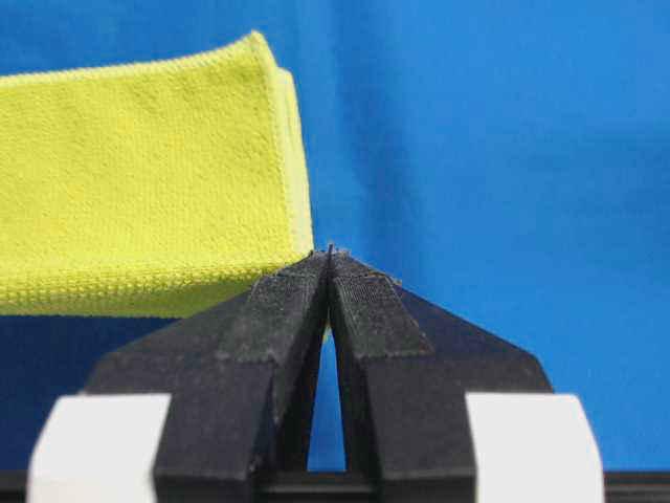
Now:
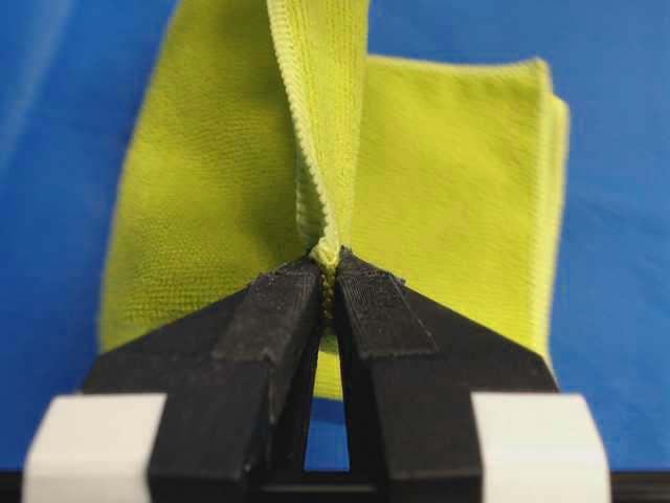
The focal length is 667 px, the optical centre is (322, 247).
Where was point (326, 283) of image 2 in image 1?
moved
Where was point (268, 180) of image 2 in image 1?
out of view
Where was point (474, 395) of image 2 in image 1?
on the gripper
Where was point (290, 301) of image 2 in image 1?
on the gripper
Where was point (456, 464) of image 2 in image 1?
on the gripper
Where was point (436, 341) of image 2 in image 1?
on the gripper
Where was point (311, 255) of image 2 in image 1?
moved
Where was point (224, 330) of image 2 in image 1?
on the gripper
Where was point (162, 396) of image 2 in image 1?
on the gripper
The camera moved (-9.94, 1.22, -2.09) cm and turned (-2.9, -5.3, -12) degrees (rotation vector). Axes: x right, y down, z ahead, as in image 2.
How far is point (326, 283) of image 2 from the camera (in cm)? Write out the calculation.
Same point in image 1: it moved, so can't triangulate
Depth by eye ≈ 13.2 cm
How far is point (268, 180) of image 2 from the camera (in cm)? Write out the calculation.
Same point in image 1: out of view, so can't triangulate
Depth by eye ≈ 17.8 cm
